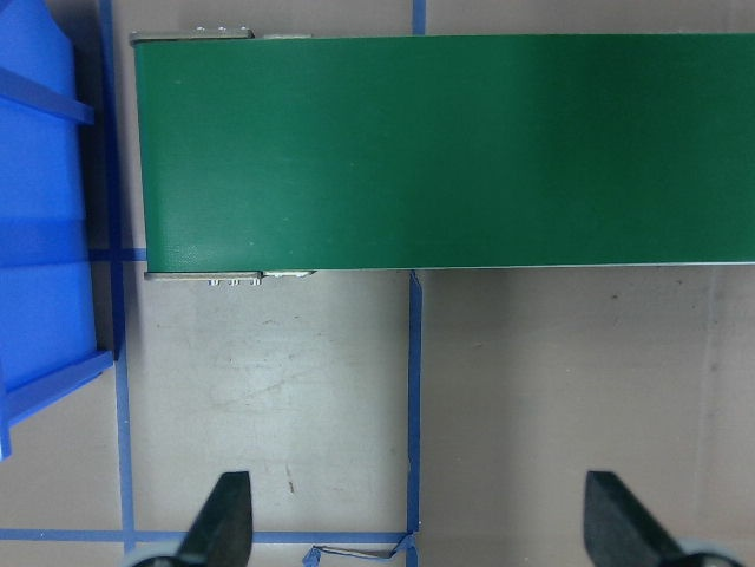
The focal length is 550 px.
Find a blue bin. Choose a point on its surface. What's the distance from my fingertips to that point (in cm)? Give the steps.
Where the fingertips would meet: pixel (423, 482), depth ≈ 16.0 cm
Blue bin: pixel (51, 357), depth ≈ 37.8 cm
Forward = object depth - fingertip depth = 37.8 - 16.0 = 21.8 cm
Right of the fingertips ≈ -24.0 cm
Down from the fingertips ≈ -0.8 cm
Distance = √(forward² + right² + down²) = √(21.8² + (-24.0)² + (-0.8)²) = 32.4 cm
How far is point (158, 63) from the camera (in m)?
0.35
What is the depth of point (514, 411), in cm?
45.4
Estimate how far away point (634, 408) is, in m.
0.45
